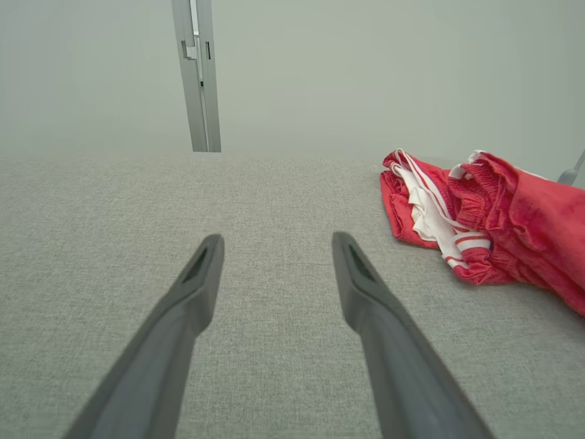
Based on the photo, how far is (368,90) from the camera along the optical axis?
0.71 meters

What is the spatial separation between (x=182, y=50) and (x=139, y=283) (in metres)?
0.61

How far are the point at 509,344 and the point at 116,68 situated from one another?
0.83 m

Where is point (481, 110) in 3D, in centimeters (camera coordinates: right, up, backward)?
(45.3, 26.3, -75.0)

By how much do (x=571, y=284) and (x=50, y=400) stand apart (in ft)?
1.18

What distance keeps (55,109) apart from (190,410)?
847 millimetres

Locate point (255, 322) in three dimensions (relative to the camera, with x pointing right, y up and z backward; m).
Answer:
(-0.026, -0.073, -0.212)

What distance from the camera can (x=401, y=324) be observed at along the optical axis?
0.07 meters

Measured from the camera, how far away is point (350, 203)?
1.133 ft

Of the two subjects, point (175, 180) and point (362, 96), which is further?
point (362, 96)

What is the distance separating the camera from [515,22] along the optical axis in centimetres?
64.9

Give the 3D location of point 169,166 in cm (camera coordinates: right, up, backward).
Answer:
(-17.1, 7.4, -40.3)

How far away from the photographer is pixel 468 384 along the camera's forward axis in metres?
0.20

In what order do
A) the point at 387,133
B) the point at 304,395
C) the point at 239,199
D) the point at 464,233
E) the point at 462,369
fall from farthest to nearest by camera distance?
the point at 387,133, the point at 239,199, the point at 464,233, the point at 462,369, the point at 304,395

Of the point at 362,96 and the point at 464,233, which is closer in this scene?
the point at 464,233

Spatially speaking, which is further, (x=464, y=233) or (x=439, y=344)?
(x=464, y=233)

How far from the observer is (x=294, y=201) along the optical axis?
338 millimetres

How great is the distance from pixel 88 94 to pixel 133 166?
1.498ft

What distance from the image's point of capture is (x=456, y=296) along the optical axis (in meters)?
0.25

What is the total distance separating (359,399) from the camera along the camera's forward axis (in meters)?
0.18

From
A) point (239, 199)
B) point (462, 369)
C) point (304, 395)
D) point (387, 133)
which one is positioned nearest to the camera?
point (304, 395)

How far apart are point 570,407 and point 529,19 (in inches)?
30.54

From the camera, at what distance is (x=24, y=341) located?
183 mm
